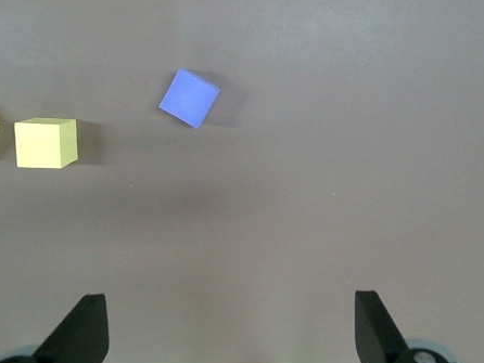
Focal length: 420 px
The approach-axis offset between the TCP and the blue cube seen at (188, 101) is 40.8 centimeters.
In the left-right direction, the blue cube seen at (188, 101) is displaced from the claw by 8.1 centimeters to the left.
Going by the hand-eye camera, the hand must shift toward the blue cube seen at (188, 101) up.
